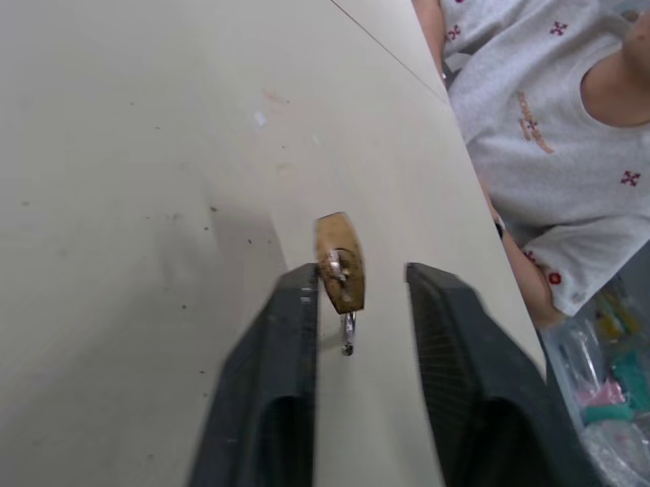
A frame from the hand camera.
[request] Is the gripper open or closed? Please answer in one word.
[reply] Open
[request] Please tell me the depth of the surface at (594,170) as seen from the camera. Report lengths in inches. Answer in a sentence.
[reply] The camera sees the surface at (594,170) at a depth of 25.2 inches.
[request] Determine whether the point at (339,266) is located at a distance greater than 8 inches from the camera. True or false?
[reply] false
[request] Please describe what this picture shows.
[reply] A small brownish-gold object with a thin metallic piece at its end appears near two dark gripper fingers above a pale surface, with a person in a patterned white shirt at the right.
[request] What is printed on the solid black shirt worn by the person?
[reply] The shirt is not black; it is white with small red designs.
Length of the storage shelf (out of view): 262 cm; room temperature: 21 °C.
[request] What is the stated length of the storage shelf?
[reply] The stated length of the storage shelf is 262 cm.
